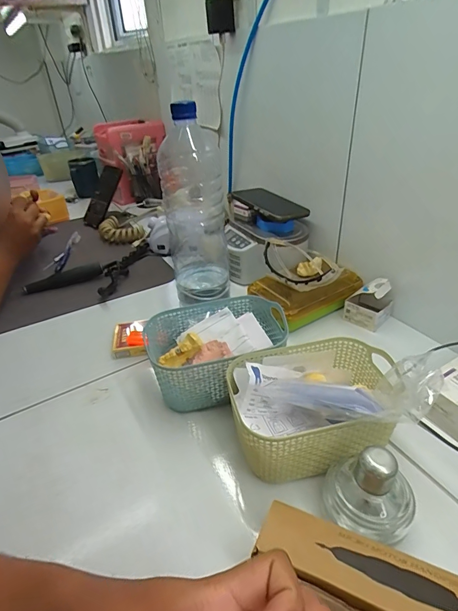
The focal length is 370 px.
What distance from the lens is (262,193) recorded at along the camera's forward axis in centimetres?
72.6

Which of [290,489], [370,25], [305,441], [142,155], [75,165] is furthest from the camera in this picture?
[75,165]

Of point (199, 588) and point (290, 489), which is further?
point (290, 489)

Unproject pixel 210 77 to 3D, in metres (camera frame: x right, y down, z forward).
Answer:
(-0.046, -0.565, 0.913)

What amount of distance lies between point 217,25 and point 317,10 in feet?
0.795

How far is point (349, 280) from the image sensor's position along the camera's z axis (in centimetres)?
60.2

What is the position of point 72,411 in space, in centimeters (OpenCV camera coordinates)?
(-19.8, 13.4, 46.6)

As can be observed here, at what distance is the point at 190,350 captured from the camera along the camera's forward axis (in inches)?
18.19

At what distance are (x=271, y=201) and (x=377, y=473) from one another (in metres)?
0.539

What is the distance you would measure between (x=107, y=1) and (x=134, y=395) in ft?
5.755

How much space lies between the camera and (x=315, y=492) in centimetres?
36.1

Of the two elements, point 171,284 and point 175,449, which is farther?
point 171,284

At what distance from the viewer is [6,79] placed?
208.0 centimetres

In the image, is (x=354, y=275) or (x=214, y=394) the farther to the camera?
(x=354, y=275)

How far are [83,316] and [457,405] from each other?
56.3 cm

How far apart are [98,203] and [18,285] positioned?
0.381 metres

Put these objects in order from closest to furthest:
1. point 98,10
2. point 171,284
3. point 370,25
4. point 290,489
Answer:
point 290,489 < point 370,25 < point 171,284 < point 98,10

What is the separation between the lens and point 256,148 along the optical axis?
84.0cm

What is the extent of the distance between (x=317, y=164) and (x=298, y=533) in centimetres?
73.6

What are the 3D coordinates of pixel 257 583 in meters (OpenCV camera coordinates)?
(0.015, 0.143, 0.189)

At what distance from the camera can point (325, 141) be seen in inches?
30.81

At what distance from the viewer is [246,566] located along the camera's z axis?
0.196 m

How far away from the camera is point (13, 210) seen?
0.727 metres
